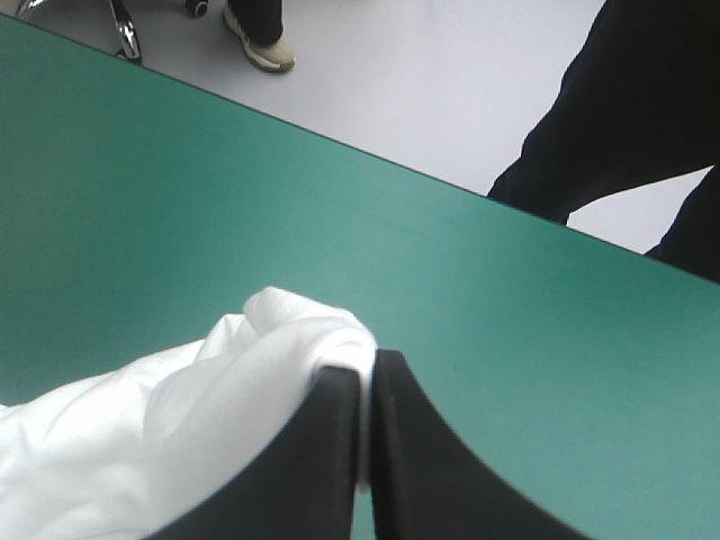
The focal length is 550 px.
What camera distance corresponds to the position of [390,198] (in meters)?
0.41

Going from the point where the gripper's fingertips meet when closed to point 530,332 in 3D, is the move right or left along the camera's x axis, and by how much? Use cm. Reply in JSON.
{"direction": "right", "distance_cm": 11.4}

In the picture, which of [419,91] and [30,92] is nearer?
[30,92]

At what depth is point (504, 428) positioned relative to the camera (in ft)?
1.11

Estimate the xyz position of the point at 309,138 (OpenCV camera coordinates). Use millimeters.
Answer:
(-38, -81, 430)

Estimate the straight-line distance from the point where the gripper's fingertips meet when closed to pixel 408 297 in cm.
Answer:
25.3

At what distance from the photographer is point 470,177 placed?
142.8 cm

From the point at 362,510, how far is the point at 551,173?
0.62m

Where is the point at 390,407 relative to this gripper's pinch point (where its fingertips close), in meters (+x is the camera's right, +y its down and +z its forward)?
(0.004, -0.005, -0.030)

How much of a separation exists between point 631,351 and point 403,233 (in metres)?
0.17

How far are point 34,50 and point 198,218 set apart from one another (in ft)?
0.65

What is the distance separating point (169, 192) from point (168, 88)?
0.322 ft

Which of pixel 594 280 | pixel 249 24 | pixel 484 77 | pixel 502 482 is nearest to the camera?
pixel 502 482

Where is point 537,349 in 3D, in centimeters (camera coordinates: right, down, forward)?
(11.8, 7.0, 36.9)

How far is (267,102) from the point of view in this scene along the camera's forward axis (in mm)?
1443

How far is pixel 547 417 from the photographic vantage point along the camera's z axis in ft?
1.14

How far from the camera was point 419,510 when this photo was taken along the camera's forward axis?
6.5 cm

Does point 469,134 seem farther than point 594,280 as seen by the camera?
Yes

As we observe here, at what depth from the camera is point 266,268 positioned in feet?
1.21

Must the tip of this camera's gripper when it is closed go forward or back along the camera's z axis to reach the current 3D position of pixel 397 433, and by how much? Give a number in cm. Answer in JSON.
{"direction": "back", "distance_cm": 3.8}

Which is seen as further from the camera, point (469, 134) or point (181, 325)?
point (469, 134)

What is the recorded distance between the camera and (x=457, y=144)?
147.4 cm

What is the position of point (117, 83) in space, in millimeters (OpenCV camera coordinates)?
(-183, -122, 425)

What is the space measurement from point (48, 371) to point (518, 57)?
5.364 ft

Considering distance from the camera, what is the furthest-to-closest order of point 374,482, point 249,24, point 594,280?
point 249,24, point 594,280, point 374,482

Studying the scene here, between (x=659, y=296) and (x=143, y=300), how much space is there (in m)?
0.36

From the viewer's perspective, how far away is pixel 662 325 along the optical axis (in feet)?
1.29
